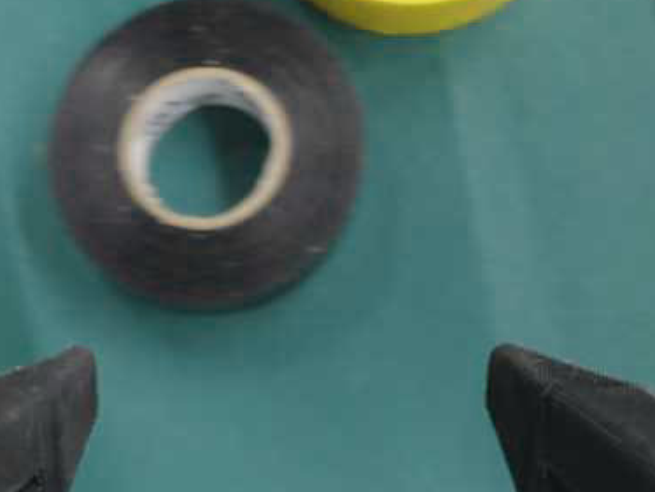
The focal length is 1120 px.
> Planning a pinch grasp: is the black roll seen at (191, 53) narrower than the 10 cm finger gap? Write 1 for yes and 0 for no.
1
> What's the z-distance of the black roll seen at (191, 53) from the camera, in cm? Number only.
25
